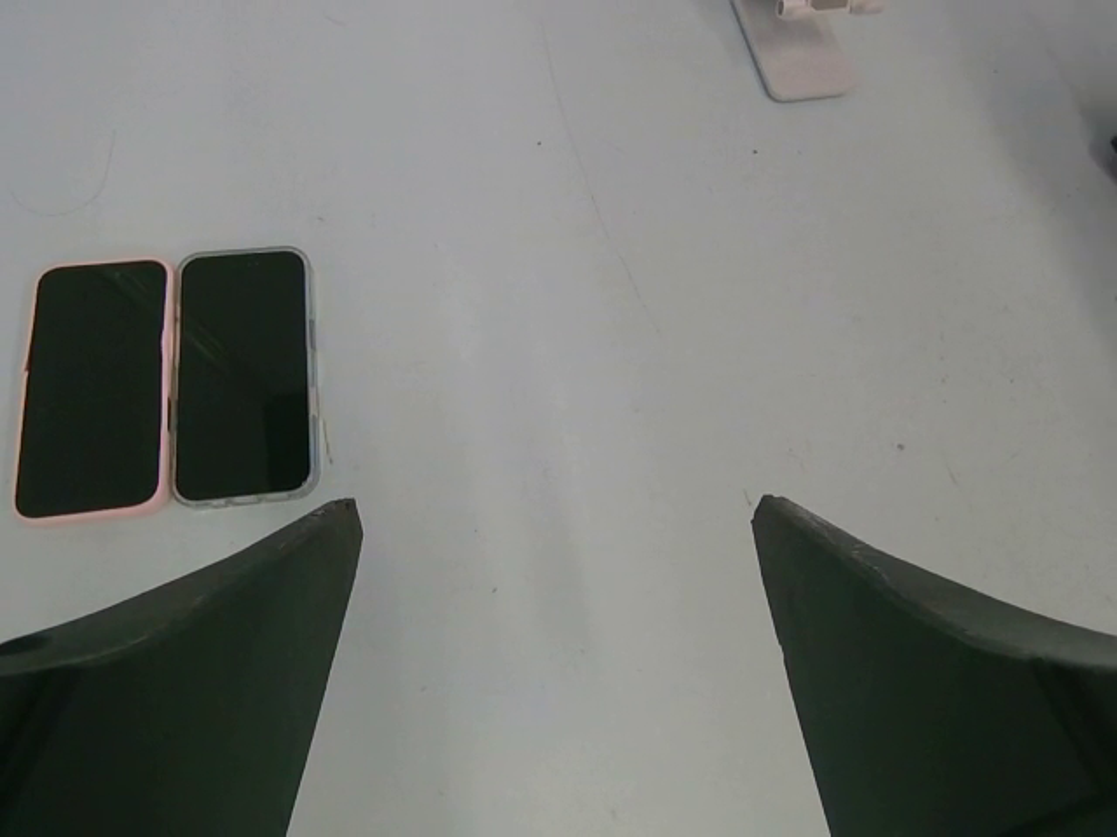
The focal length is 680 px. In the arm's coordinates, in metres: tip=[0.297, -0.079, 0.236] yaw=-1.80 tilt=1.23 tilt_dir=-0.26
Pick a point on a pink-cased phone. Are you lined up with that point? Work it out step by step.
Pink-cased phone: pixel (161, 496)
Spot straight below the gripper: (525, 602)
Offset right in the image ≈ -0.189 m
Offset up in the image ≈ 0.050 m
Image right, in the arm's axes = (cos(yaw), sin(yaw)) = (cos(-1.80), sin(-1.80)) = (-0.227, -0.974)
Image up, in the arm's axes = (-sin(yaw), cos(yaw)) = (0.974, -0.227)
Move = offset right · image right + offset up · image up = -0.189 · (-0.227, -0.974) + 0.050 · (0.974, -0.227) = (0.092, 0.173) m
Goal = tip + move = (0.297, -0.079) + (0.092, 0.173) = (0.389, 0.094) m
Distance to move = √(0.092² + 0.173²) = 0.196 m
Lined up (within 0.02 m)? 0.196 ≥ 0.02, so no
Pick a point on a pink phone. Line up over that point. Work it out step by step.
Pink phone: pixel (95, 452)
Spot straight below the gripper: (525, 602)
Offset right in the image ≈ -0.226 m
Offset up in the image ≈ 0.072 m
Image right, in the arm's axes = (cos(yaw), sin(yaw)) = (cos(-1.80), sin(-1.80)) = (-0.227, -0.974)
Image up, in the arm's axes = (-sin(yaw), cos(yaw)) = (0.974, -0.227)
Move = offset right · image right + offset up · image up = -0.226 · (-0.227, -0.974) + 0.072 · (0.974, -0.227) = (0.121, 0.204) m
Goal = tip + move = (0.297, -0.079) + (0.121, 0.204) = (0.418, 0.125) m
Distance to move = √(0.121² + 0.204²) = 0.237 m
Lined up before the move (within 0.02 m)? 0.237 ≥ 0.02, so no
